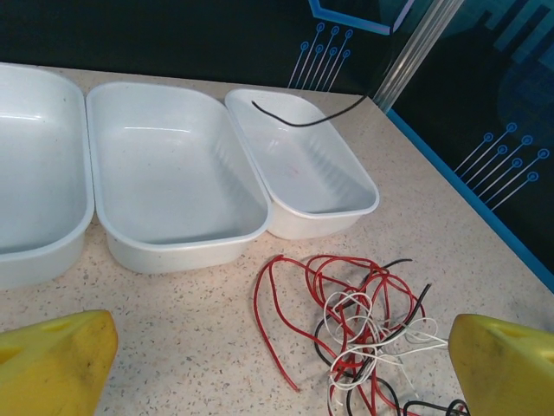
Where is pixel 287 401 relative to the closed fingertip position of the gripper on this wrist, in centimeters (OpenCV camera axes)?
(0.8, 13.4, 19.8)

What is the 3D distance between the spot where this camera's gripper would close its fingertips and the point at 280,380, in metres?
0.240

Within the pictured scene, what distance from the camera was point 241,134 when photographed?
413 millimetres

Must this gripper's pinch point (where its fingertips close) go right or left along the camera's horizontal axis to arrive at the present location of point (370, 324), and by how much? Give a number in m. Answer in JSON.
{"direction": "right", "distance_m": 0.101}

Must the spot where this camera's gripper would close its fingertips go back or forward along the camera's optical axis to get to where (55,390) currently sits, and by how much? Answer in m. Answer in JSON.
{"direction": "back", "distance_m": 0.022}

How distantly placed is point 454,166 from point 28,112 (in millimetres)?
757

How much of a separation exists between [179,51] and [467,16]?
1.871 ft

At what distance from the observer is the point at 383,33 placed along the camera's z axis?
703 mm

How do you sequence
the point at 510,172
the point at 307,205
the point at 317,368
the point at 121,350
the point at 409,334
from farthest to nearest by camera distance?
the point at 510,172, the point at 307,205, the point at 409,334, the point at 317,368, the point at 121,350

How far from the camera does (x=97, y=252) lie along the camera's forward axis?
318 mm

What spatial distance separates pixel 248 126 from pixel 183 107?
115 mm

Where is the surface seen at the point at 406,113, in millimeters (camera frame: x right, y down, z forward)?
(314, -226, 813)

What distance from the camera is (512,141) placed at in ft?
2.073

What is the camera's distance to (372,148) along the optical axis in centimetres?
64.8

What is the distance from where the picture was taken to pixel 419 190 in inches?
24.03

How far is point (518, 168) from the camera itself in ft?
2.058

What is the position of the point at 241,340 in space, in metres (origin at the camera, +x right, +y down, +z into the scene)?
(-0.033, 0.123, 0.313)

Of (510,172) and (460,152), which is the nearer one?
(510,172)

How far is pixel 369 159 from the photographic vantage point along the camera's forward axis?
0.619 m

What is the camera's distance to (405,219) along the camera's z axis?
53.2cm

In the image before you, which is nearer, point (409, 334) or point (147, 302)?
point (147, 302)

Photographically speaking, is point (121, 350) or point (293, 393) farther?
point (293, 393)

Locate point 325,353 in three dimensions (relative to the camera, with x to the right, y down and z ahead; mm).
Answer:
(48, 144, 334)

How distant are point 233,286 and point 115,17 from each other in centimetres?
41.1

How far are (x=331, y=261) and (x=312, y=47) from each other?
45.0 cm

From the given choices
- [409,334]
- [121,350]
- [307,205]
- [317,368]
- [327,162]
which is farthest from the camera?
[327,162]

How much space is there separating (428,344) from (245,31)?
1.783ft
